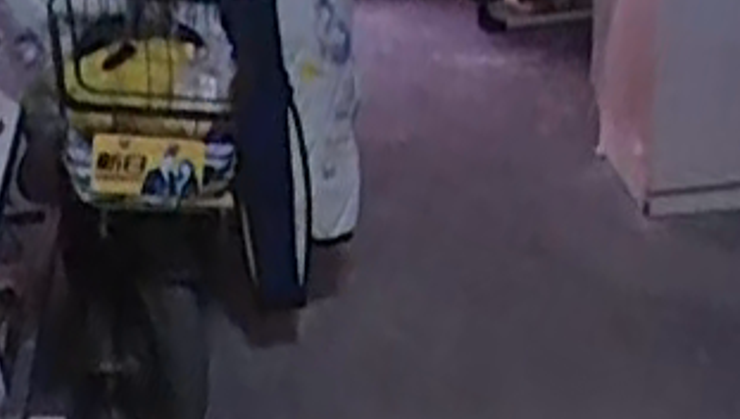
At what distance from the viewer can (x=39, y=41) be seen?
6.708 feet

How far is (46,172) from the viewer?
2.384m

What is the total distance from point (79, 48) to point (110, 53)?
0.066 m

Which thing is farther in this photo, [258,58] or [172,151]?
[258,58]

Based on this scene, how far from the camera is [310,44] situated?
7.360ft

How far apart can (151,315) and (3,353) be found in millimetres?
304

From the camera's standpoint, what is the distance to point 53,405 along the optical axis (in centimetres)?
230.9

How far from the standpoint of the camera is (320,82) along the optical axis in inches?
92.06

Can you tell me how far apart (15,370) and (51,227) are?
315 mm

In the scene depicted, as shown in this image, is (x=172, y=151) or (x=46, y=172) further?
(x=46, y=172)

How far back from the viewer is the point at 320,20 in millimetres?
2222

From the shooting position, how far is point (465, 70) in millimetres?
2898

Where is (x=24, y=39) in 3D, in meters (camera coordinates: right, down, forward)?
(-0.537, -0.265, 2.069)

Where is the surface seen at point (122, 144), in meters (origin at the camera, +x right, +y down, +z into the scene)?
(-0.343, -0.090, 1.833)

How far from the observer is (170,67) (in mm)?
1909

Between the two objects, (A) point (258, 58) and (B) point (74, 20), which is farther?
(A) point (258, 58)

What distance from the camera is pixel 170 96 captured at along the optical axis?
5.904ft

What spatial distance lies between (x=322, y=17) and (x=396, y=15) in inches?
17.30

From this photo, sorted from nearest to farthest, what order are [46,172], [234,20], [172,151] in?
[172,151] < [234,20] < [46,172]

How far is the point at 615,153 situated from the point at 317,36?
91.0 cm

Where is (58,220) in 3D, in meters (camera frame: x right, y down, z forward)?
(-0.581, 0.020, 2.461)

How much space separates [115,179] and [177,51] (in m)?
0.206

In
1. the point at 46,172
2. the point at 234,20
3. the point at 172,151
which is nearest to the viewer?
the point at 172,151
